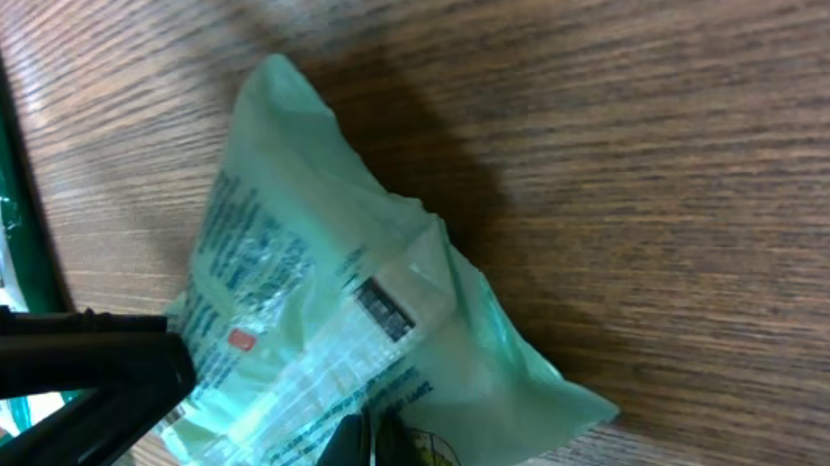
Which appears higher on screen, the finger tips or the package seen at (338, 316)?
The package seen at (338, 316).
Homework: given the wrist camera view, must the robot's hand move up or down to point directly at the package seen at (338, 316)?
Up.
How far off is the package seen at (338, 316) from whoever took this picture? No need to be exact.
9 cm.
